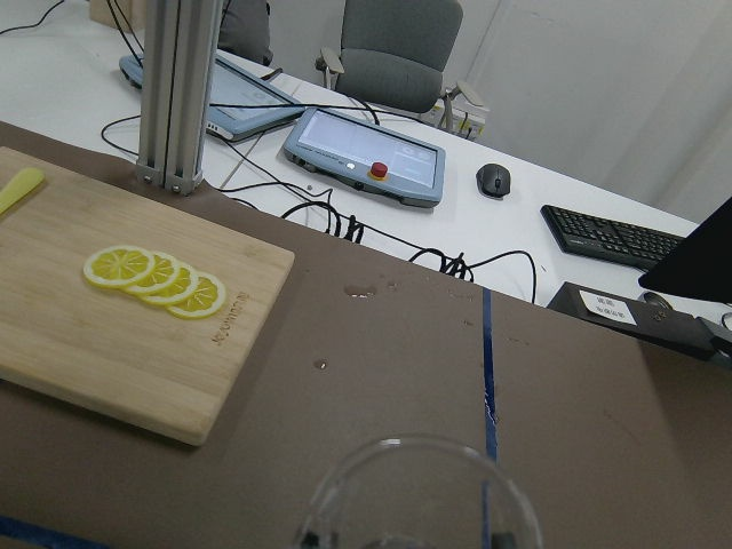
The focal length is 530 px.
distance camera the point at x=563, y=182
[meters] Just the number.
1.239
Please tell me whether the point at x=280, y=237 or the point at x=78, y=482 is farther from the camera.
point at x=280, y=237
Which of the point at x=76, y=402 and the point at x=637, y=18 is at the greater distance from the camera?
point at x=637, y=18
